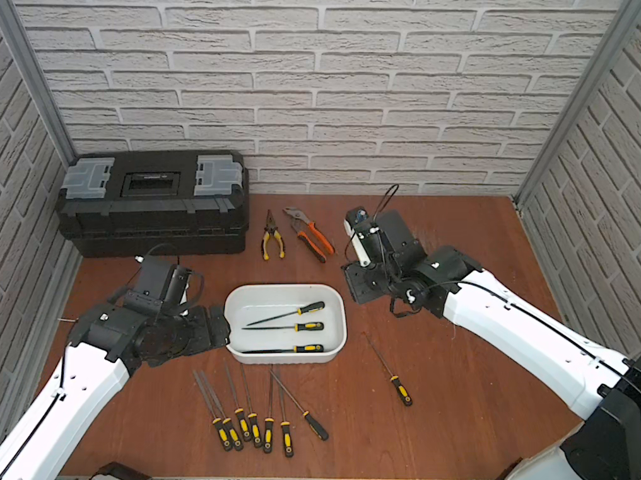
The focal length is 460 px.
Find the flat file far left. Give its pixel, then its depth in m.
(219, 425), 0.850 m
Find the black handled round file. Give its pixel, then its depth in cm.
(320, 431), 83.9 cm
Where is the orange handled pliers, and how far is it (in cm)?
(308, 232), 114.5 cm
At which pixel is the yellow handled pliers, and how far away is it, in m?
(270, 229), 1.144 m
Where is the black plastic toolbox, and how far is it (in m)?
(195, 201), 0.979 m
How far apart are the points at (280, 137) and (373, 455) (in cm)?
73.3
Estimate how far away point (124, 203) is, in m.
0.97
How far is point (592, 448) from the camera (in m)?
0.45
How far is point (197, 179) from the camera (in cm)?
101.3
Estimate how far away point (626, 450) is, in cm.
42.1
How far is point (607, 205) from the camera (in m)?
0.95
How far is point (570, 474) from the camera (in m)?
0.52
